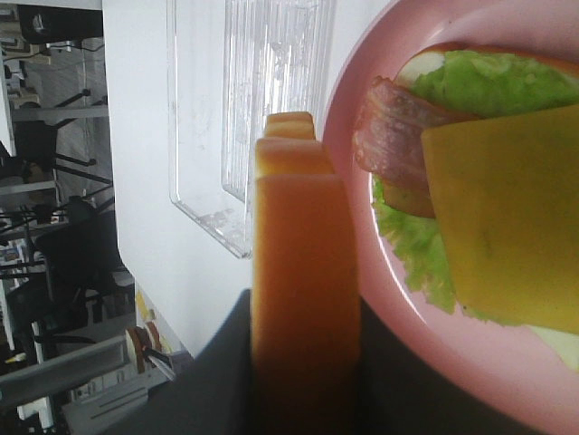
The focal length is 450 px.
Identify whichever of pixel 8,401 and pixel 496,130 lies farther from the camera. Pixel 8,401
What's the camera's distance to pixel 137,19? Approximately 52.7 centimeters
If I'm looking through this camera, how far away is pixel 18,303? Approximately 201.0 centimeters
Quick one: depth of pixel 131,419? Approximately 6.5 centimeters
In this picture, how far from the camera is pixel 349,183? Approximately 27.1 centimeters
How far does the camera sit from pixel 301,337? Approximately 7.9 centimeters
